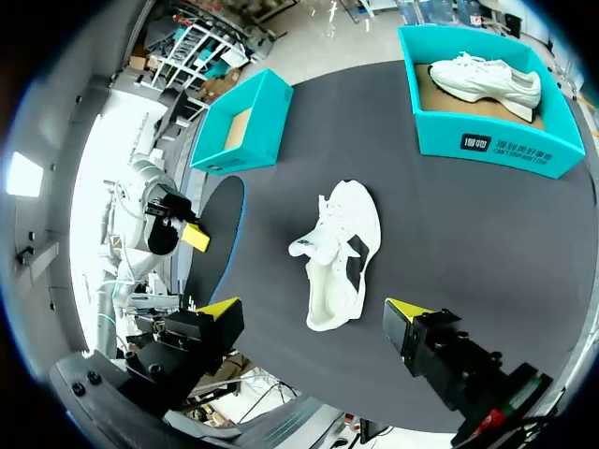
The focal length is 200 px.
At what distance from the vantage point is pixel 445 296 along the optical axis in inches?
11.69

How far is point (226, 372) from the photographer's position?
114.4 cm

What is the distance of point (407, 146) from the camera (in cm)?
35.7

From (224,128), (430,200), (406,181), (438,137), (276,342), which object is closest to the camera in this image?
(438,137)

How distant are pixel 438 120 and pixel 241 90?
0.663 m

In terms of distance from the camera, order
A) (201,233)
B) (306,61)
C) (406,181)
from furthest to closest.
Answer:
(306,61) → (406,181) → (201,233)

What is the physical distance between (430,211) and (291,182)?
35.1 cm

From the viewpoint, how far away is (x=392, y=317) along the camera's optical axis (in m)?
0.096

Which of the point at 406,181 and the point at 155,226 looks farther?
the point at 406,181

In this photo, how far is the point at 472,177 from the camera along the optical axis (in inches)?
11.09

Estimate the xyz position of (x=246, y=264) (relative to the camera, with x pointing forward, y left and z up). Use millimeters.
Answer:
(586, 212, -107)

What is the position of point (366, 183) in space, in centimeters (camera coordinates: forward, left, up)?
(40.4, -11.2, 10.0)

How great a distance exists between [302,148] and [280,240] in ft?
0.852

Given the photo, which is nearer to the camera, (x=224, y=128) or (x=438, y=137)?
(x=438, y=137)

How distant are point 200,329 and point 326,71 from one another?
2.158m

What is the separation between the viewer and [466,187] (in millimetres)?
289

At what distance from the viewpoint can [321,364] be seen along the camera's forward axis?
16.39 inches

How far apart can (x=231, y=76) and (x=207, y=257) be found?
145.55 inches

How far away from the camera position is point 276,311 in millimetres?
506

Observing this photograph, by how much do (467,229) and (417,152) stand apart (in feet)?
0.609

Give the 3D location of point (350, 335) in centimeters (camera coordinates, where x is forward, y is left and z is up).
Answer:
(39.0, -8.1, -23.4)

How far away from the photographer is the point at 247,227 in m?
0.597
